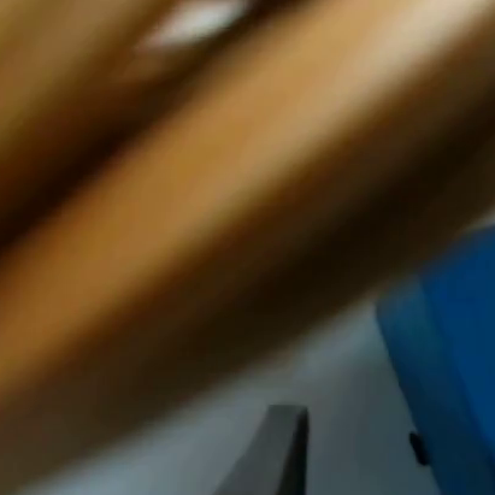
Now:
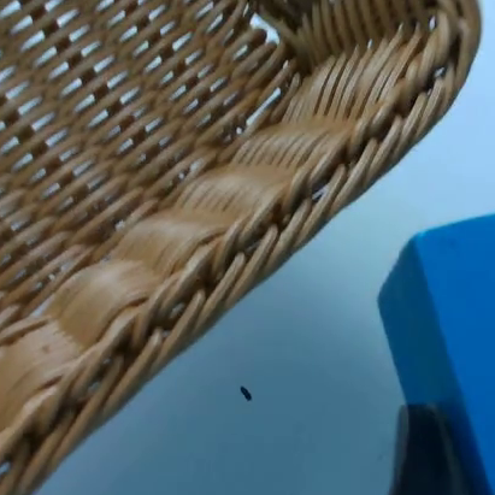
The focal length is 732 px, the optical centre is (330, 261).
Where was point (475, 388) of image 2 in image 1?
moved
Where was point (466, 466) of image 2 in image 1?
on the gripper
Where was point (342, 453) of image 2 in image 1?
out of view
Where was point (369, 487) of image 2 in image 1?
out of view
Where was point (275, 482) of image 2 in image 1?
out of view
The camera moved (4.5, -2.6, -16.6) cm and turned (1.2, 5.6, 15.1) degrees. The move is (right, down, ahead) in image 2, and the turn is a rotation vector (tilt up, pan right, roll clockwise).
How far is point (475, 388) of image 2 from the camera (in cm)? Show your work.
In image 1: it moved, so can't triangulate
Estimated depth ≈ 10.2 cm
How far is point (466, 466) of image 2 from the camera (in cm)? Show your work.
In image 1: it moves with the camera, so can't triangulate
Estimated depth ≈ 10.4 cm
